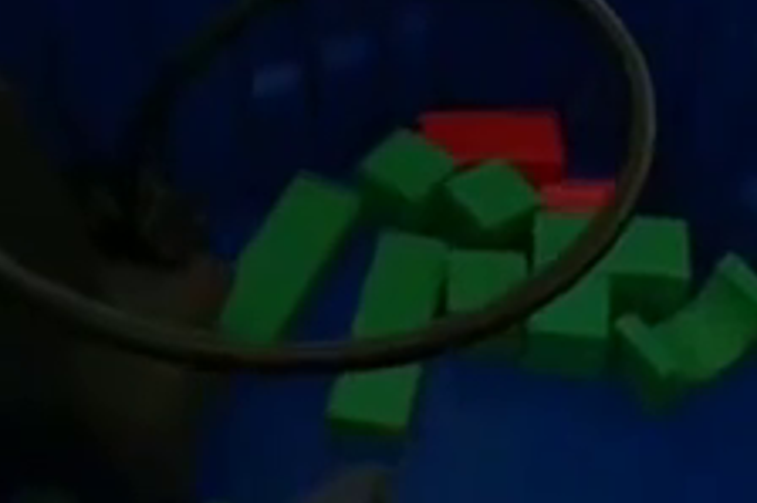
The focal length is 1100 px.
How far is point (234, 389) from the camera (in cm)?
40.1
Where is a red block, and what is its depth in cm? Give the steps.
Pixel: (481, 136)
Edge pixels: (441, 146), (562, 146)
Apparent size = 562 - 441 = 121 px
True size ~ 5.3 cm
Depth = focal length * true size / apparent size = 1100 * 5.3 / 121 = 48.2 cm
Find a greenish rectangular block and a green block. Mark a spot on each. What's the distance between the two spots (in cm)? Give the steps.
Greenish rectangular block: pixel (495, 204), depth ~ 43.3 cm
Green block: pixel (407, 170), depth ~ 43.7 cm
Gap across the image ~ 3.8 cm
Depth gap = 43.7 - 43.3 = 0.4 cm
Total distance = sqrt(gap across the image**2 + depth gap**2) = sqrt(3.8**2 + 0.4**2) = 3.8 cm
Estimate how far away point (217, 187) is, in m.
0.43
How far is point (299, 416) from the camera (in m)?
0.40
